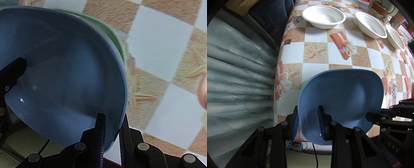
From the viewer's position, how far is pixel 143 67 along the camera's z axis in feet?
0.691

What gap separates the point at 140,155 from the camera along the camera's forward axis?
0.249 feet

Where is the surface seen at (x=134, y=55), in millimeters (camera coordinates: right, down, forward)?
(44, -42, 212)

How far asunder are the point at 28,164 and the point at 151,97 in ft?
0.620

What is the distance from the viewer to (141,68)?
0.212 meters

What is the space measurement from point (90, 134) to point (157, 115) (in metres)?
0.153

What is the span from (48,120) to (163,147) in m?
0.185

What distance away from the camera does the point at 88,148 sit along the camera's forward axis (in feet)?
0.267

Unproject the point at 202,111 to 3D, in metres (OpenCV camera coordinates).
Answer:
(0.150, 0.043, 0.190)

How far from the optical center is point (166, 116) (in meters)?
0.213

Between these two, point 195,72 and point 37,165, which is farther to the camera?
point 195,72

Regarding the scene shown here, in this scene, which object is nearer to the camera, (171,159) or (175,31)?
(171,159)

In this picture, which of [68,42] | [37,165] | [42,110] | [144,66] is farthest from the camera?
[144,66]

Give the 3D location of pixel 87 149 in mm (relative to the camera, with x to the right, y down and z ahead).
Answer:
(-9, 37, 79)

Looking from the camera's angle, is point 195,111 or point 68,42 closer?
point 68,42

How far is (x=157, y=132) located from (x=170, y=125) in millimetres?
24

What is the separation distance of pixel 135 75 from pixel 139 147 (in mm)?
148

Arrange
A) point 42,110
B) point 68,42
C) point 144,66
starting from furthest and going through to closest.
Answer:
point 144,66, point 42,110, point 68,42

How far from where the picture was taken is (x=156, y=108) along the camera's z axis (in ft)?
0.709

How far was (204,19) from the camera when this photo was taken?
166 mm

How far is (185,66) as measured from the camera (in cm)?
19.0

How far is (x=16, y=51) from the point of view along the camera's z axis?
0.420 feet

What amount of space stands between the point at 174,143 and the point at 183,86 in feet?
0.317
